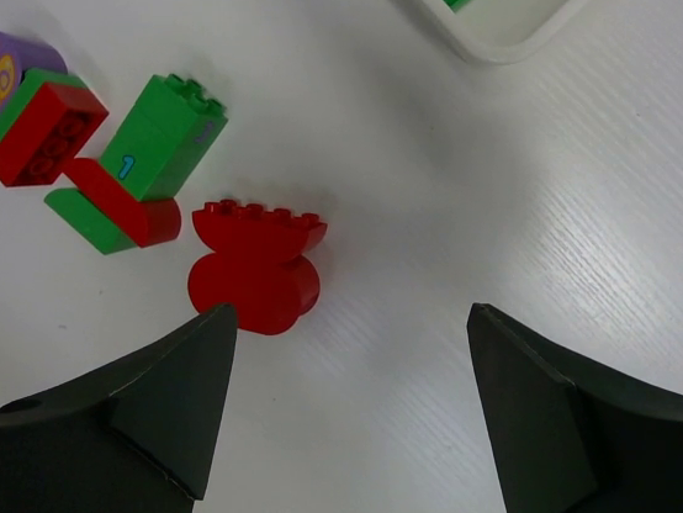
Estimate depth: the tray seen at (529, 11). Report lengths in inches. 8.5
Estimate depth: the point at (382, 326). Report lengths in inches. 10.4
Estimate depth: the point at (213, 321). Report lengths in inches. 5.2
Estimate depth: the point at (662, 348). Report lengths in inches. 9.0
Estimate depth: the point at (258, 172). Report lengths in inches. 10.5
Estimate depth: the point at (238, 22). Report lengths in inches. 10.0
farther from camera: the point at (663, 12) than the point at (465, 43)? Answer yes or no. yes
